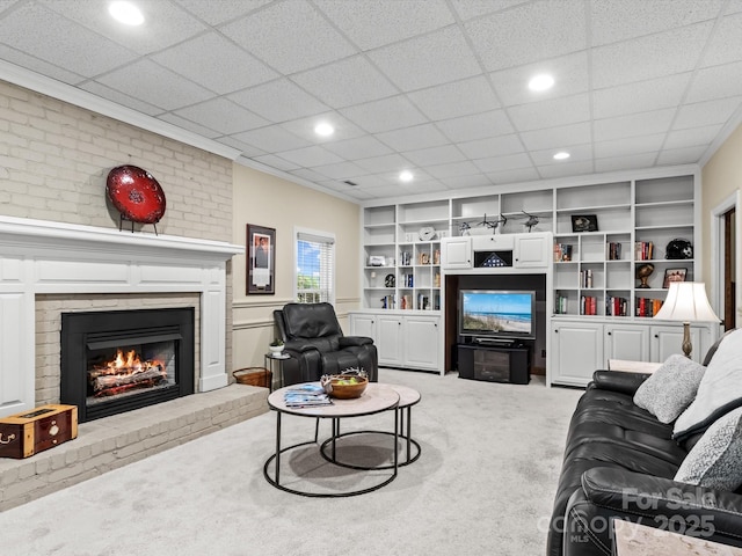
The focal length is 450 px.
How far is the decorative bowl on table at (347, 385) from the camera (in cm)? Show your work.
Edges: (323, 388), (368, 381)
Real span ≈ 29.9 cm
Span in the image = √((368 − 323)² + (388 − 381)²) = 46 px
Distance = focal length × real span / span in the image = 450 × 29.9 / 46 = 292.5 cm
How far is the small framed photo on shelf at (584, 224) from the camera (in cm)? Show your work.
Edges: (571, 223), (598, 223)
Real span ≈ 34.0 cm
Span in the image = 598 − 571 = 27 px
Distance = focal length × real span / span in the image = 450 × 34.0 / 27 = 566.7 cm
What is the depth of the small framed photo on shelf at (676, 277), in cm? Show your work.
Edges: (663, 278), (686, 278)
Real span ≈ 27.2 cm
Span in the image = 686 − 663 = 23 px
Distance = focal length × real span / span in the image = 450 × 27.2 / 23 = 532.2 cm
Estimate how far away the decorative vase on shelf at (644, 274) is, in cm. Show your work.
Edges: (644, 263), (644, 288)
Real span ≈ 30.5 cm
Span in the image = 288 − 263 = 25 px
Distance = focal length × real span / span in the image = 450 × 30.5 / 25 = 549.0 cm
